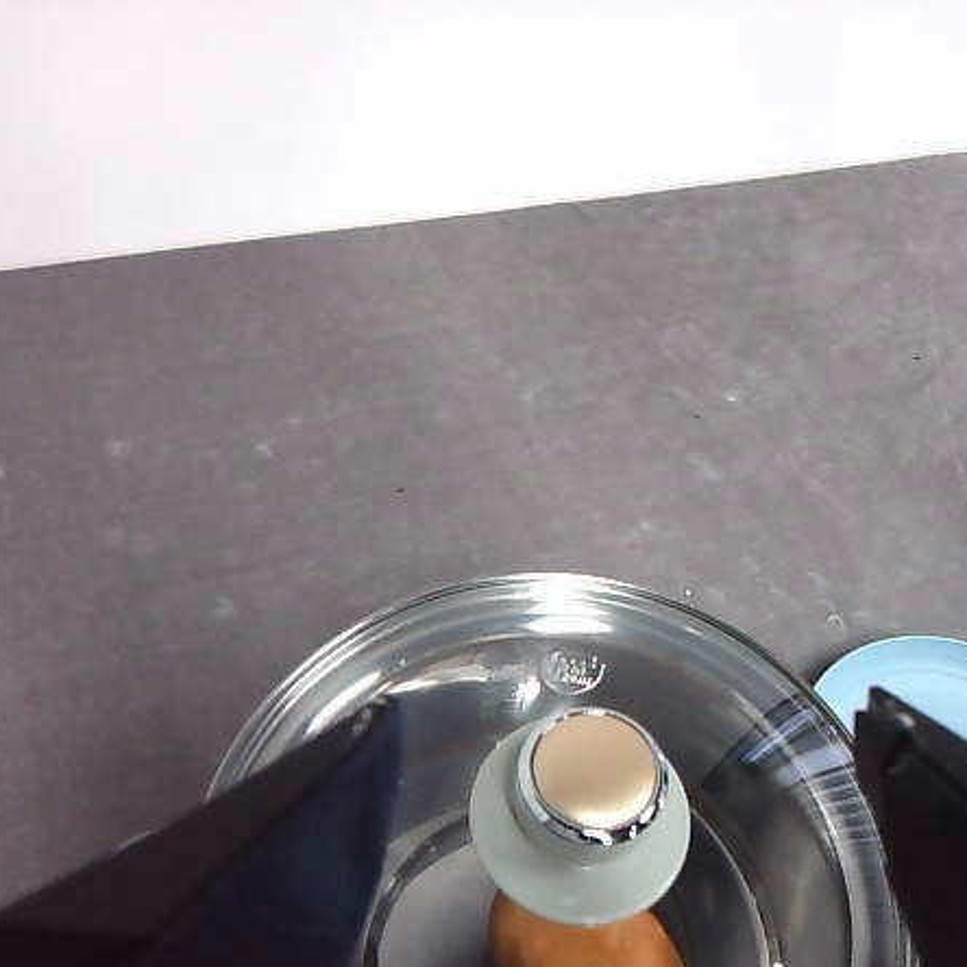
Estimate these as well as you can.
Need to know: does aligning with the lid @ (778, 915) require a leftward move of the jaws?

No.

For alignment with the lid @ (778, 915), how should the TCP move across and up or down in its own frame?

Right by 2.2 in, down by 8.1 in.

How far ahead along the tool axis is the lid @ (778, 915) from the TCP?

Approximately 7.6 in.

